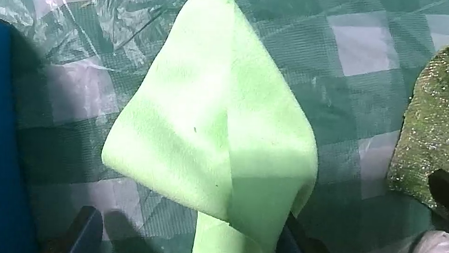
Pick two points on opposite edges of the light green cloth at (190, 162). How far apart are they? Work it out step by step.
Physical size ~ 7.1 cm
Edge pixels: (116, 119), (285, 218)
Size in the image = sqrt((285 - 116)**2 + (218 - 119)**2) = 196 px
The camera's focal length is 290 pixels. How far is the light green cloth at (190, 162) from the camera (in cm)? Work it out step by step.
Depth = focal length * physical size / size in the image = 290 * 7.1 / 196 = 10.5 cm
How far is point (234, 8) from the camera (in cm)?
10.8
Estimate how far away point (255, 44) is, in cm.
10.8
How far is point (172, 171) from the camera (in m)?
0.096
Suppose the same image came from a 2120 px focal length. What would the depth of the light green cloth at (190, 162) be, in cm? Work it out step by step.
Depth = focal length * physical size / size in the image = 2120 * 7.1 / 196 = 76.8 cm
